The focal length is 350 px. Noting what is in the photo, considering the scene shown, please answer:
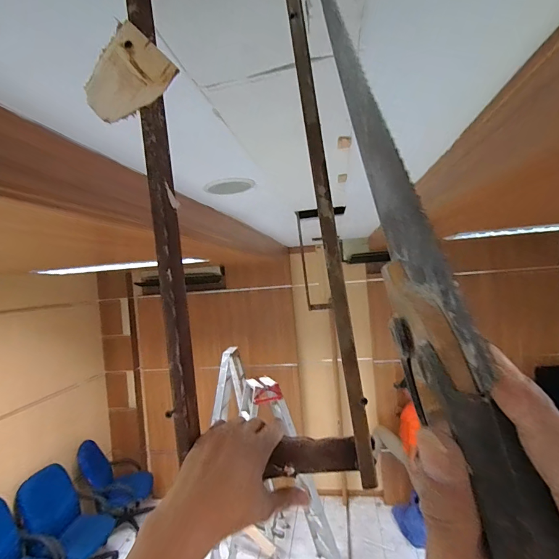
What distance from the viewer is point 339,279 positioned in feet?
1.09

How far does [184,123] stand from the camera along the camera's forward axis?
1.07 meters

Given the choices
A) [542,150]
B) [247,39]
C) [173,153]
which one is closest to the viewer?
[247,39]

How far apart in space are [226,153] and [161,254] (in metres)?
0.95

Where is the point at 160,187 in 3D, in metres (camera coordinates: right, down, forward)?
(-0.122, -0.094, 0.357)

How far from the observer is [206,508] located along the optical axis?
29.9cm

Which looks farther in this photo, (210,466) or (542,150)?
(542,150)

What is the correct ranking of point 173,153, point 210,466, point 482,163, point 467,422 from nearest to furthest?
point 467,422, point 210,466, point 482,163, point 173,153

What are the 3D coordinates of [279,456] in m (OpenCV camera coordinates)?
(0.000, 0.188, 0.371)

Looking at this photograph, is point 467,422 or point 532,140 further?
point 532,140

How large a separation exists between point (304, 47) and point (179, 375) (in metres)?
0.34

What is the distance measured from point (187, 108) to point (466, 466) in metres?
1.14

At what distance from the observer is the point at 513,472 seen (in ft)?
0.39

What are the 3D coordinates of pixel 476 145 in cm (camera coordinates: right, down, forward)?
(47.6, -32.4, 84.5)

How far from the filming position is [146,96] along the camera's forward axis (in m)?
0.35

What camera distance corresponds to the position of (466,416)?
128 millimetres

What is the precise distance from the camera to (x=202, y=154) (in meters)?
1.17

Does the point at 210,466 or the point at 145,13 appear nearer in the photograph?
the point at 210,466

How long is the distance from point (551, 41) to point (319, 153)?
19.63 inches

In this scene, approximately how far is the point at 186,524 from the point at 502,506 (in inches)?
10.10

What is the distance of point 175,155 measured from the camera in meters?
1.11

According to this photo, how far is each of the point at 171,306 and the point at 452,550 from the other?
297mm

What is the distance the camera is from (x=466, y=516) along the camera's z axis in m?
0.12
